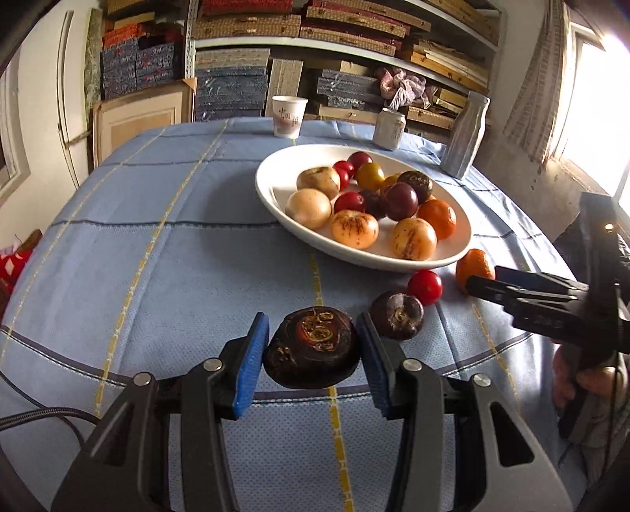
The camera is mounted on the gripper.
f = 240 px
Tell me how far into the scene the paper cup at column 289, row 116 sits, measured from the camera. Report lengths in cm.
42
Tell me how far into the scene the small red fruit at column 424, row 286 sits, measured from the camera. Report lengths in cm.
18
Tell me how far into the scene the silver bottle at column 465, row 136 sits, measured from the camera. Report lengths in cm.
39
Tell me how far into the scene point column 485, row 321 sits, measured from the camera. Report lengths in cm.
19
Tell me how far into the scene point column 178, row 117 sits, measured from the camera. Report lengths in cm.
93
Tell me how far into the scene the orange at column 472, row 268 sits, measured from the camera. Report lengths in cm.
19
